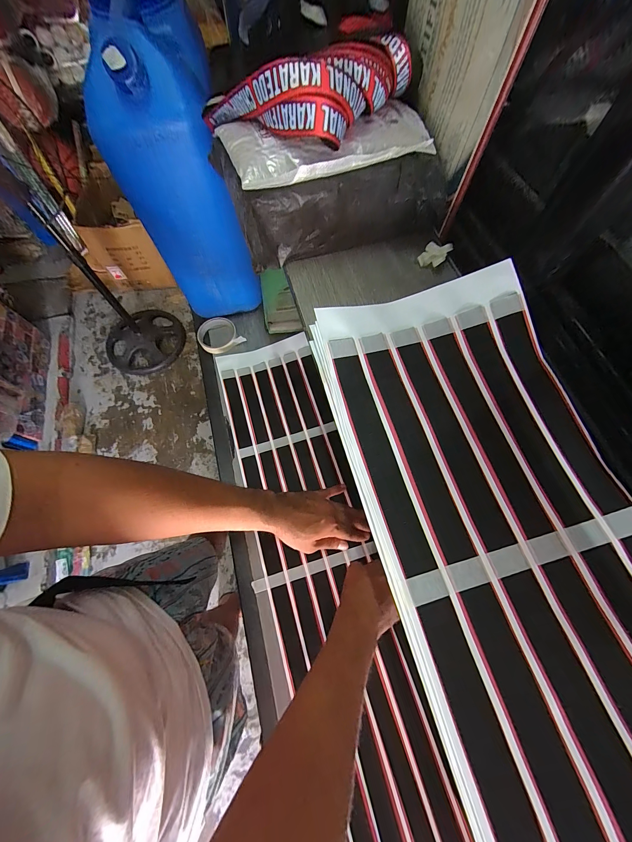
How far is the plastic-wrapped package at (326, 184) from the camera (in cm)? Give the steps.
Endpoints: (232, 202), (437, 155)
True size ~ 25.1 cm
Apparent size = sqrt((437 - 232)**2 + (202 - 155)**2) = 210 px
Focal length ~ 300 px
Depth = focal length * true size / apparent size = 300 * 25.1 / 210 = 35.9 cm
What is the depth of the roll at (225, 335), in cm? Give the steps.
Endpoints: (199, 346), (235, 326)
True size ~ 9.3 cm
Apparent size = sqrt((235 - 199)**2 + (346 - 326)**2) = 41 px
Depth = focal length * true size / apparent size = 300 * 9.3 / 41 = 68.0 cm
